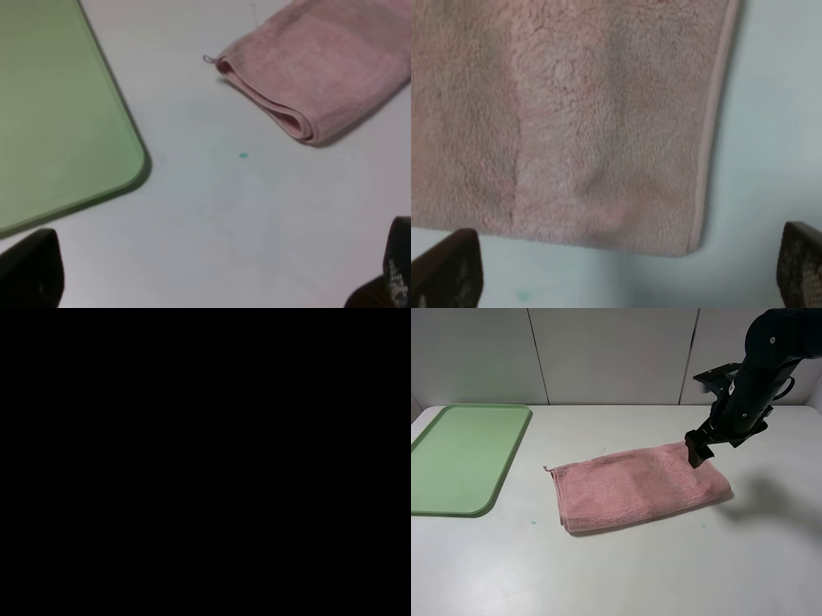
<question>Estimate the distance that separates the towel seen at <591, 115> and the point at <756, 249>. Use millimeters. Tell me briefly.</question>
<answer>Looks like 140 mm.</answer>
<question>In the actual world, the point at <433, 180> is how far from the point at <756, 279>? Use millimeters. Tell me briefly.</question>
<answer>roughly 202 mm</answer>
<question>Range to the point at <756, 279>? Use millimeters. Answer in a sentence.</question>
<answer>I'd estimate 254 mm.</answer>
